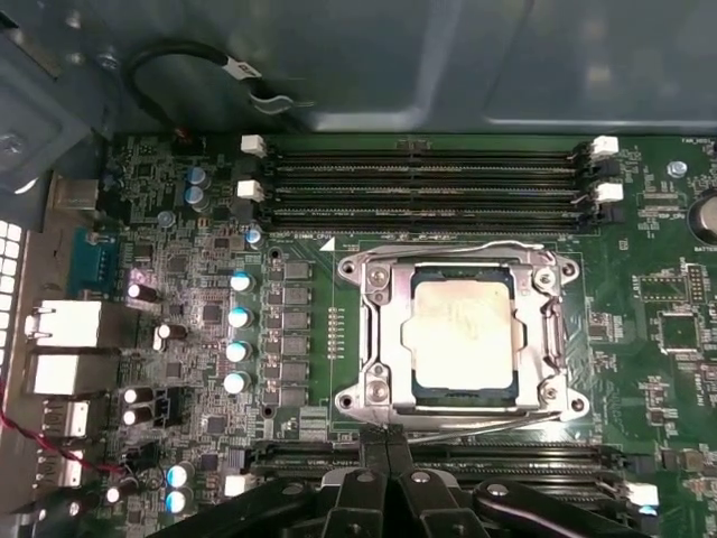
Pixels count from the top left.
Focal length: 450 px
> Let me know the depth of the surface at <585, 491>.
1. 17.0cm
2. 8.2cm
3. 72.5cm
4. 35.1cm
1.
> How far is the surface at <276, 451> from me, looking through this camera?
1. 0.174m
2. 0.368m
1.
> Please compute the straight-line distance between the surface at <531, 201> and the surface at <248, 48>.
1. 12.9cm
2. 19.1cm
1.
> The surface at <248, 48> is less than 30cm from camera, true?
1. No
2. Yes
2.
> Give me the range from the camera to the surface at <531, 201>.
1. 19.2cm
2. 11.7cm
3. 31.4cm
1.
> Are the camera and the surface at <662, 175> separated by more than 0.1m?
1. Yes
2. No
1.
